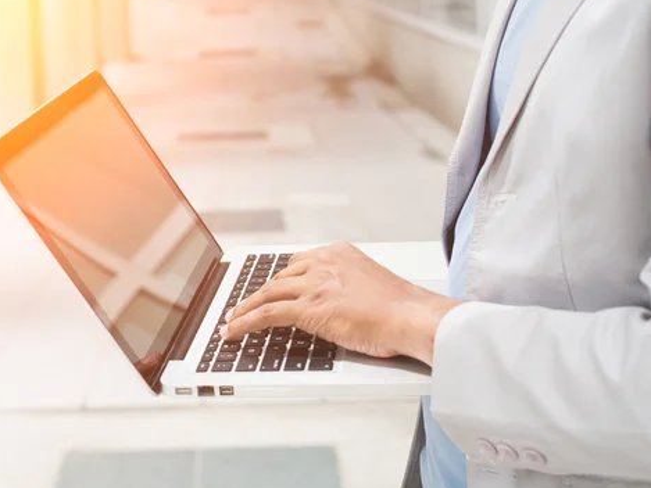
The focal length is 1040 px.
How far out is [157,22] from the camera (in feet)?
35.1

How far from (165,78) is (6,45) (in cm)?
350

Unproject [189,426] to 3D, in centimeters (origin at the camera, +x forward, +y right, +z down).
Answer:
(231, -30, 41)

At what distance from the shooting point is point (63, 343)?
280cm

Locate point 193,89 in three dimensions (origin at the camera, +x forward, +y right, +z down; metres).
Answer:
(7.89, -1.00, -1.18)

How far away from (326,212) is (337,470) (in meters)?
2.20

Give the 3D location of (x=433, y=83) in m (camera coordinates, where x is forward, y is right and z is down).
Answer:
(6.56, 0.68, -1.01)

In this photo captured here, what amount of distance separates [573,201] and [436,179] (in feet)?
13.9

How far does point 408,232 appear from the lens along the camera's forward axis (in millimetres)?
3926

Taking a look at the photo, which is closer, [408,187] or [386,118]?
[408,187]

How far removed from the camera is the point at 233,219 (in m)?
4.09

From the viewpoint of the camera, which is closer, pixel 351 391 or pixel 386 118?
pixel 351 391

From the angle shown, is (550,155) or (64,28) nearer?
(550,155)

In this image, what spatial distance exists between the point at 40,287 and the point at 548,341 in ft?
9.40

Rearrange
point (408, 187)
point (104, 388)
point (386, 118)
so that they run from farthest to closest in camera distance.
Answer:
1. point (386, 118)
2. point (408, 187)
3. point (104, 388)

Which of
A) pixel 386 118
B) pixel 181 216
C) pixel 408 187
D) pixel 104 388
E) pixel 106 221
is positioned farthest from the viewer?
pixel 386 118

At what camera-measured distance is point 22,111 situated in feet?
16.4

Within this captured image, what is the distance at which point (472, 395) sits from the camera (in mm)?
638

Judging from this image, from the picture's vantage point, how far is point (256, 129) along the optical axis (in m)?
6.31

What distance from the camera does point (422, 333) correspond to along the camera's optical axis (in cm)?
68

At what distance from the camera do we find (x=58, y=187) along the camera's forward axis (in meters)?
0.91

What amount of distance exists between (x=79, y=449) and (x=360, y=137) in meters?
3.96

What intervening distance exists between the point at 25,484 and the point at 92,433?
0.24 m
